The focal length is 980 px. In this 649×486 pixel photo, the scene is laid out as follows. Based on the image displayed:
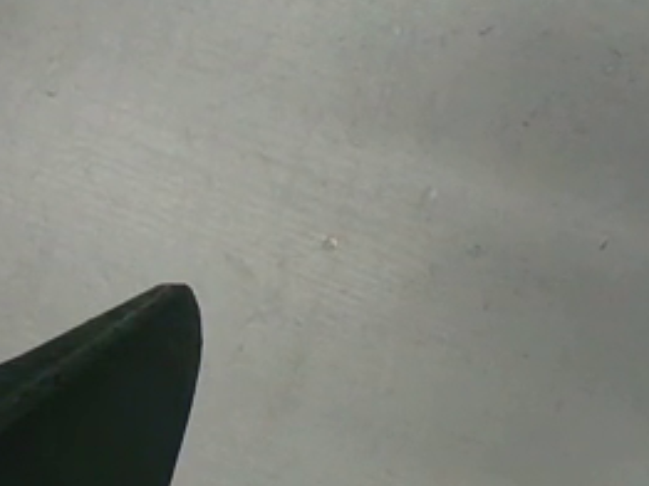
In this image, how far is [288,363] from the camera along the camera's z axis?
1.004ft

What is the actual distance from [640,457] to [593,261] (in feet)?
0.22

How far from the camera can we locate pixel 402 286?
29.5 cm

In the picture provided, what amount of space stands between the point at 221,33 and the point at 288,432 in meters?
0.12

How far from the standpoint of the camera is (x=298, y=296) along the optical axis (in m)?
0.30

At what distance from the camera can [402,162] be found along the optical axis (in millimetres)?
285

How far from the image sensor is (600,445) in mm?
299

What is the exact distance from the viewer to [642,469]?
0.30m

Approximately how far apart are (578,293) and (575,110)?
0.06 meters

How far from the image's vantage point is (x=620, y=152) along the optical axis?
0.27 metres

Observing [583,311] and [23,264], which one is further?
[23,264]

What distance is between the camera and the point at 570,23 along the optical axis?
267 millimetres

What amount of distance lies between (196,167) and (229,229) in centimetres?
2.0

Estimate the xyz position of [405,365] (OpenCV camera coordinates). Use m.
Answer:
(0.025, 0.037, 0.301)

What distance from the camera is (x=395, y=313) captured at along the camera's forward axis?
11.70 inches

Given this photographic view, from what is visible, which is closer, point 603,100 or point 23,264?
point 603,100

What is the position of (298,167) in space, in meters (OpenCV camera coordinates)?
(-0.007, -0.022, 0.290)

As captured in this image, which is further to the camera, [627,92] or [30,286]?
[30,286]

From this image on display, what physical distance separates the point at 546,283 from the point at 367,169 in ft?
0.21

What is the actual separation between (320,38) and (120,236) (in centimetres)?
8.4

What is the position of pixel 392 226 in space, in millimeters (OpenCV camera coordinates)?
(21, -5, 290)
